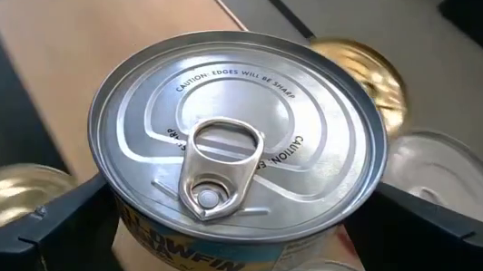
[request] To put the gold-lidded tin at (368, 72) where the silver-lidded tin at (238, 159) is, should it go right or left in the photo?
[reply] left
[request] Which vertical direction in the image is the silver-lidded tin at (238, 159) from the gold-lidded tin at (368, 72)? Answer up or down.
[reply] down
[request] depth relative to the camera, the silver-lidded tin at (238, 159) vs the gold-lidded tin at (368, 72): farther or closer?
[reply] closer
